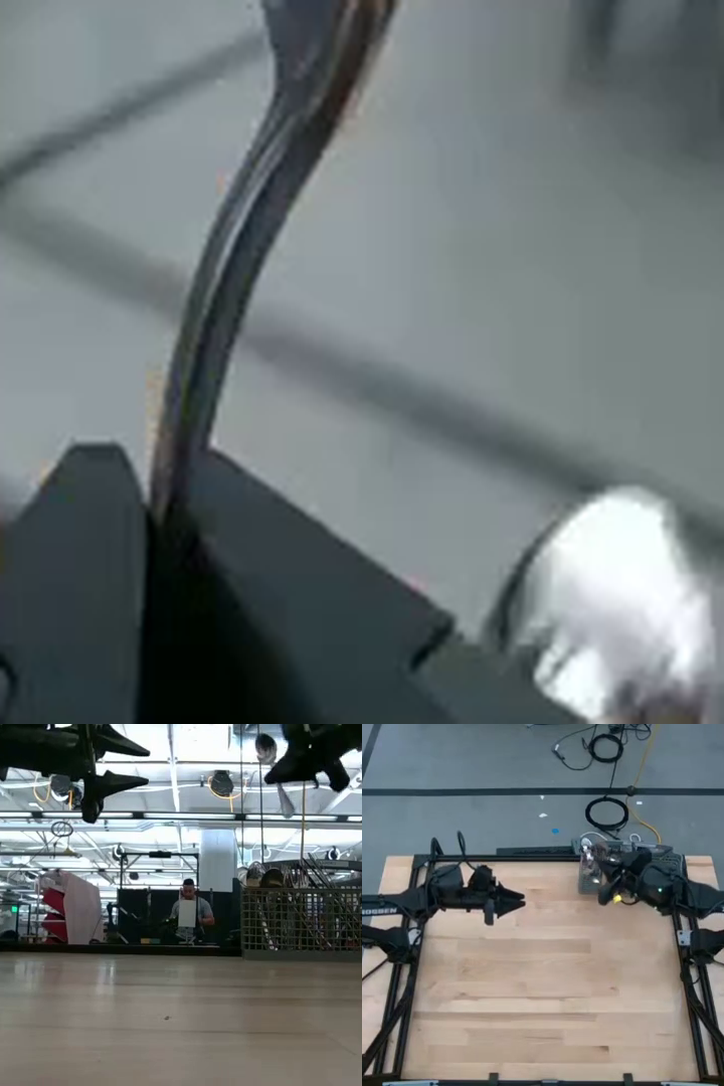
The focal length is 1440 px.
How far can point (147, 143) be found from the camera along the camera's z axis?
256.7 centimetres

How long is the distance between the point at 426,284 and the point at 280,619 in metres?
2.200

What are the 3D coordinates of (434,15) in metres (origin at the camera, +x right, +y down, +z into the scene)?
(0.141, -0.736, 3.096)

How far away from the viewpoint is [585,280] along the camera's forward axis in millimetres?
2303

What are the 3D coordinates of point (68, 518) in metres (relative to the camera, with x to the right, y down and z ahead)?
(-0.018, 0.010, 0.087)

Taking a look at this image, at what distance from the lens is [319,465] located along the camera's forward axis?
1902 millimetres

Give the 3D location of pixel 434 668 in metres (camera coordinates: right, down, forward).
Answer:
(0.003, 0.015, 0.073)

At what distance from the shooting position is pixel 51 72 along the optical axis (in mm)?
2785

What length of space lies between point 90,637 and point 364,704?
0.045ft

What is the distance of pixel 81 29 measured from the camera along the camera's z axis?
2.967 m

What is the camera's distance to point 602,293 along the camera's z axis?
2285 millimetres

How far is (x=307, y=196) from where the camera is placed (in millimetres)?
2456

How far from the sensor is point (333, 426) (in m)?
1.972

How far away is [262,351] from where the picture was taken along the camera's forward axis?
209.7cm
